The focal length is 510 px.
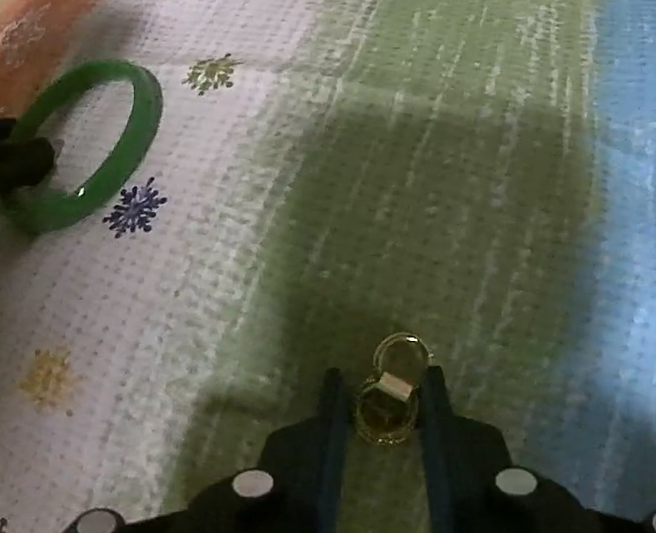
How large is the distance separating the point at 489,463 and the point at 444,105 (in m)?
0.11

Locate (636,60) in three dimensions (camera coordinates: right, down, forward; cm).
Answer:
(10.9, -7.5, 14.9)

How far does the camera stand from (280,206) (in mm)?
144

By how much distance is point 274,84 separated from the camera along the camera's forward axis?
16.5cm

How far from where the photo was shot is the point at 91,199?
0.510 ft

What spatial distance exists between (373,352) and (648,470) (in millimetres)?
76

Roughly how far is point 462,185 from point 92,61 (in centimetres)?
15.8

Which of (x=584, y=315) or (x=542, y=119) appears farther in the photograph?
(x=542, y=119)

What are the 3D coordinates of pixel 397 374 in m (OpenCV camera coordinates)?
(0.016, 0.026, 0.120)

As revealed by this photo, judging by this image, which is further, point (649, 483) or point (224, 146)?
point (224, 146)

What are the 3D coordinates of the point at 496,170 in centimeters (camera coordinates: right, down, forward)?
(4.8, -2.8, 13.9)

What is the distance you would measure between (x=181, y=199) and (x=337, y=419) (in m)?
0.09

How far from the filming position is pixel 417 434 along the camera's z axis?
0.375 ft

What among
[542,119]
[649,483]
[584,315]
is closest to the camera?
[649,483]

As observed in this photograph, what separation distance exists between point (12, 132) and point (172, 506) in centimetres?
15.9

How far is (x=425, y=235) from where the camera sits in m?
0.13

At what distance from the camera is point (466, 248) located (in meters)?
0.13

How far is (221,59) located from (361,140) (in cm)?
6.7

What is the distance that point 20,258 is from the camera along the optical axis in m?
0.15

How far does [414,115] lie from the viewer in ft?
0.50

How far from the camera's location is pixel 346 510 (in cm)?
11.0

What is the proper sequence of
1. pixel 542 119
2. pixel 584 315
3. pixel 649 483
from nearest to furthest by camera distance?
1. pixel 649 483
2. pixel 584 315
3. pixel 542 119

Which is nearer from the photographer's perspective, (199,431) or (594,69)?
(199,431)
